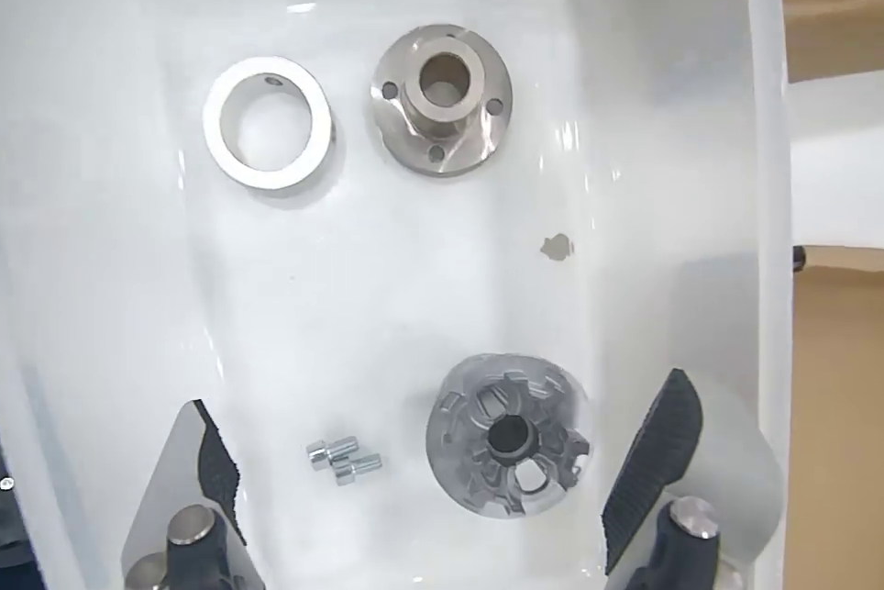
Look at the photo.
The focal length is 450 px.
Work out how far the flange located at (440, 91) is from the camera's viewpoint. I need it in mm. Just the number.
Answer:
175
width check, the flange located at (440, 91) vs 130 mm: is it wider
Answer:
No.
